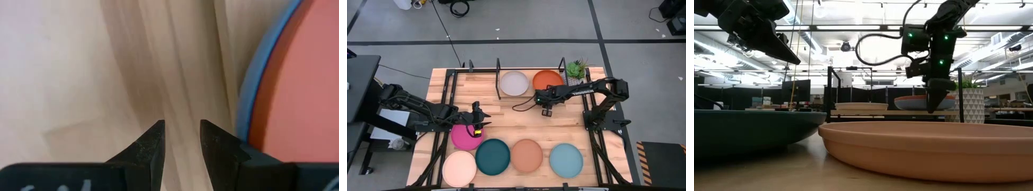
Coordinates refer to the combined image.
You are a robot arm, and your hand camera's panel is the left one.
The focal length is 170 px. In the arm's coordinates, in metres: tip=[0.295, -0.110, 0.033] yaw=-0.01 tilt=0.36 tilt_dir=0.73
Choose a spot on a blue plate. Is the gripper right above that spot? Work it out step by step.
Blue plate: pixel (258, 79)
Going straight down, the gripper lands at: (166, 111)
Gap right in the image ≈ 0.030 m
Gap up in the image ≈ 0.030 m
Image right, in the arm's axes = (cos(yaw), sin(yaw)) = (cos(-0.01), sin(-0.01)) = (1.000, -0.010)
Image up, in the arm's axes = (-sin(yaw), cos(yaw)) = (0.010, 1.000)
Move = gap right · image right + gap up · image up = 0.030 · (1.000, -0.010) + 0.030 · (0.010, 1.000) = (0.030, 0.030) m
New position = tip + move = (0.295, -0.110) + (0.030, 0.030) = (0.325, -0.080) m
Distance to move = √(0.030² + 0.030²) = 0.042 m
Lined up (within 0.02 m)? 0.042 ≥ 0.02, so no
